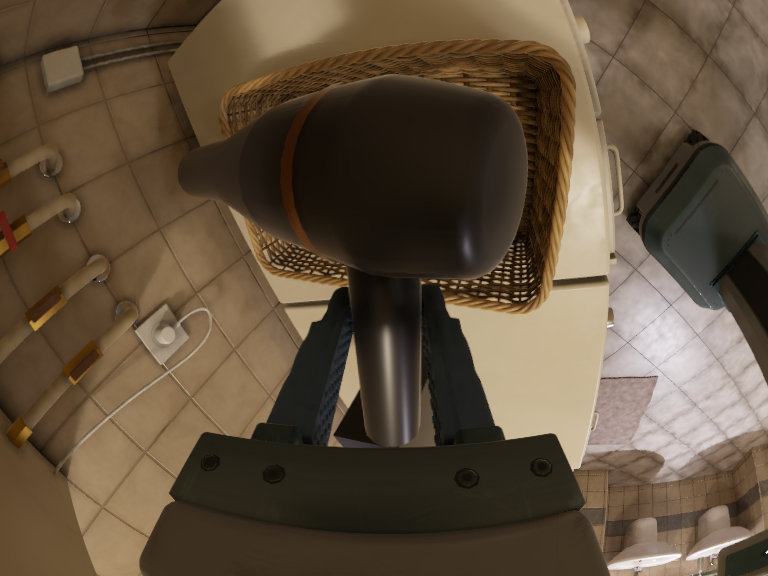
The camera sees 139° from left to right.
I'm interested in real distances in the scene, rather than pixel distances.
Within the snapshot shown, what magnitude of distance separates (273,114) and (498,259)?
0.107 m

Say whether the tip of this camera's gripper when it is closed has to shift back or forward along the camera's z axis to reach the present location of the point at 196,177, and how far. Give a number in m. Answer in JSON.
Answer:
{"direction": "forward", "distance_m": 0.029}

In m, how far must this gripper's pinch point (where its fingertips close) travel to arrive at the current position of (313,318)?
0.497

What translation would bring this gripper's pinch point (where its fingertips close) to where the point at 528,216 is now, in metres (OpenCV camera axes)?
(0.173, -0.093, 0.181)

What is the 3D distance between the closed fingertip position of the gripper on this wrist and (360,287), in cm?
4.2

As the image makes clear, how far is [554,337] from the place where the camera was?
1.440 ft

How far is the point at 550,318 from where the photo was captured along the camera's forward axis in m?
0.424

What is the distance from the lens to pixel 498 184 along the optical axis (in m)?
0.084

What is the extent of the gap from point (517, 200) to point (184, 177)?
0.252 metres

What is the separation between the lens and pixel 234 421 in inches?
23.62

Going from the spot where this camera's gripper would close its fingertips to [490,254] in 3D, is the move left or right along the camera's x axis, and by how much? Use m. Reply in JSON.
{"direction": "right", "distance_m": 0.031}

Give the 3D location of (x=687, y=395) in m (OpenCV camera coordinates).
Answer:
(1.840, 0.652, 1.200)

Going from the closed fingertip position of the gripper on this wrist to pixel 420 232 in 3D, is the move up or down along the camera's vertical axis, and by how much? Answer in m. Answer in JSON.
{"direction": "up", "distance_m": 0.021}

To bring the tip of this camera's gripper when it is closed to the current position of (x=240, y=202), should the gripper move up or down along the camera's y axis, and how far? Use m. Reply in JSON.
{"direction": "up", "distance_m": 0.048}

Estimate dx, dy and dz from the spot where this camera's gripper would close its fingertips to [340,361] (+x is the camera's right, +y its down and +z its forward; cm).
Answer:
(-1.8, 2.1, -5.1)

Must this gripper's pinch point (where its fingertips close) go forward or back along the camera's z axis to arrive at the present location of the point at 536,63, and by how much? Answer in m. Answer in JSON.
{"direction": "forward", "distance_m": 0.024}

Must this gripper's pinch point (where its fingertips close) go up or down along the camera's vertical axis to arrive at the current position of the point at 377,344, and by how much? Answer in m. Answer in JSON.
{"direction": "down", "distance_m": 0.018}

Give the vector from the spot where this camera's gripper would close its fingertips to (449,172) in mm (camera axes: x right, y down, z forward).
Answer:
(14, -35, -96)

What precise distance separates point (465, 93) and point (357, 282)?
0.270 ft

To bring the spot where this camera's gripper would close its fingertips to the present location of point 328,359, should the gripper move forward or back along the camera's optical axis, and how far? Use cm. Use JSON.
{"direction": "back", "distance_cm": 6.2}
